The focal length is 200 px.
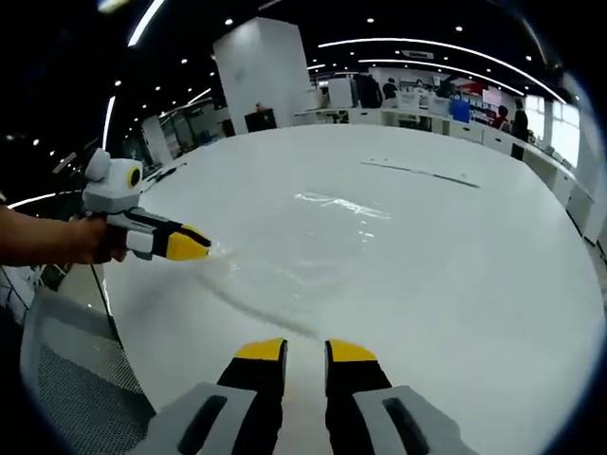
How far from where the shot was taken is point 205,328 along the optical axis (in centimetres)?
18.1

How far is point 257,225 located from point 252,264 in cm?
8.8

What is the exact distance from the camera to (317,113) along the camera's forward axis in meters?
2.354

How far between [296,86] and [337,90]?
838 millimetres

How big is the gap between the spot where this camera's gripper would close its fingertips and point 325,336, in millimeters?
42

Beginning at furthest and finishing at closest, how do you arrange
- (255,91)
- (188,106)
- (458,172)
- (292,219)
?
(188,106), (255,91), (458,172), (292,219)

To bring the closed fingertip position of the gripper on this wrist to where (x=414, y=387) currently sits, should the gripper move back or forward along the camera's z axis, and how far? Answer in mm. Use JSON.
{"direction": "back", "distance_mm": 19}

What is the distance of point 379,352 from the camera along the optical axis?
140 millimetres

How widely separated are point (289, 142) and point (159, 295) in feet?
2.403

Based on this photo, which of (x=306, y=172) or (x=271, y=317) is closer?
(x=271, y=317)

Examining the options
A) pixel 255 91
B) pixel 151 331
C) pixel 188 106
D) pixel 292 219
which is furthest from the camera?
pixel 188 106

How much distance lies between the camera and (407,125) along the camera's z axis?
3.204 meters

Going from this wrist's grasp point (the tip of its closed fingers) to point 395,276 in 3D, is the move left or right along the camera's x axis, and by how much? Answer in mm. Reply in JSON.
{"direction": "right", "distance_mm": 85}

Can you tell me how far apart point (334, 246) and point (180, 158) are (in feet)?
5.386

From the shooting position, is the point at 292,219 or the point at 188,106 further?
the point at 188,106

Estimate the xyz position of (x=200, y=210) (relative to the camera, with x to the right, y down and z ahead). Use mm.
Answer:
(-230, -73, 400)

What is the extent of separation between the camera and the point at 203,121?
3937 mm

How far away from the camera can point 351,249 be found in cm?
23.6

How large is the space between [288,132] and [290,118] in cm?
171.5

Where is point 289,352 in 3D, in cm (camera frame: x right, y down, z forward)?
(-1.2, 9.3, 15.4)

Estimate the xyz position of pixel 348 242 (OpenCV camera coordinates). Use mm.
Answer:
(56, -2, 247)

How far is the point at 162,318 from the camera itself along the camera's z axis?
0.193 meters

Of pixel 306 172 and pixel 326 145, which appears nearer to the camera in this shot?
pixel 306 172

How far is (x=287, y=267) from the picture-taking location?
23.1 centimetres

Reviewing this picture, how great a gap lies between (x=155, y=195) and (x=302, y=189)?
0.652 m

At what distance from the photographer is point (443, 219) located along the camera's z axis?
0.248 m

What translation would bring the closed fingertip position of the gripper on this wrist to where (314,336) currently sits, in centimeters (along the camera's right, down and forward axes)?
(-0.2, 2.5, 3.5)
